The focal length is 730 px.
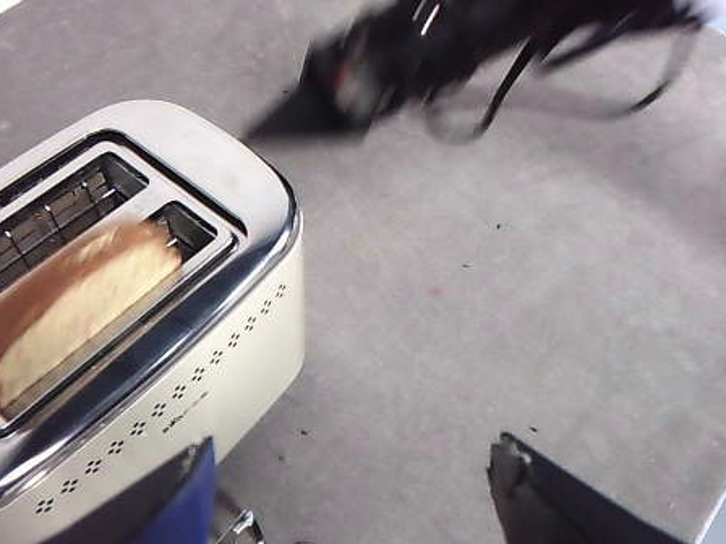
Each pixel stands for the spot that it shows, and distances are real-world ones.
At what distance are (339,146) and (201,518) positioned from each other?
0.590 m

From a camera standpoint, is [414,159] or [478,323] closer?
[478,323]

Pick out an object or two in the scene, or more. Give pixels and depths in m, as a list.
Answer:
- table (553, 280): 0.609 m

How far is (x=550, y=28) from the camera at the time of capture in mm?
469

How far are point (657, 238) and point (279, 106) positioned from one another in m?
0.361

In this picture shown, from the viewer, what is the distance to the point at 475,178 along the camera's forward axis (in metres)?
0.671

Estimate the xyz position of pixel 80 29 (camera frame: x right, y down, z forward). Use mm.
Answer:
(-279, -238, 740)

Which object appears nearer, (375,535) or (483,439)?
(375,535)

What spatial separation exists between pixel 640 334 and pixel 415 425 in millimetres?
198

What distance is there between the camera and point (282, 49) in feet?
2.453

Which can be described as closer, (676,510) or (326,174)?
(676,510)

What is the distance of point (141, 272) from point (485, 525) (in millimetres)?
285

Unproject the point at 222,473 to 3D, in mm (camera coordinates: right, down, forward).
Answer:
(-97, 140, 504)

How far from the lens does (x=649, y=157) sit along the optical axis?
69.3 cm

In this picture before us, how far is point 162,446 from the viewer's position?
15.66 inches

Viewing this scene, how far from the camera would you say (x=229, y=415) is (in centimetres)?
45.1

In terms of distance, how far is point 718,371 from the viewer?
1.852ft

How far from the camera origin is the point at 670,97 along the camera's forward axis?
740 millimetres
